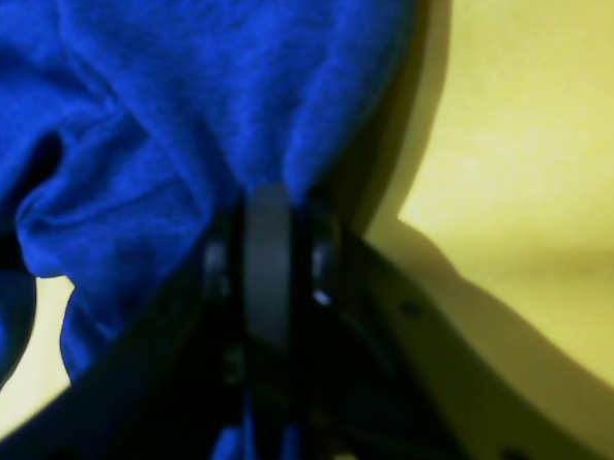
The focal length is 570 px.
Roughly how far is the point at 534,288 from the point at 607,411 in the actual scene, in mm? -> 22 mm
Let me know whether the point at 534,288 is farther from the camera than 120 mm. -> no
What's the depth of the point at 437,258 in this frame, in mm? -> 100 mm
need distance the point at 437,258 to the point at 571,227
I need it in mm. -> 22 mm
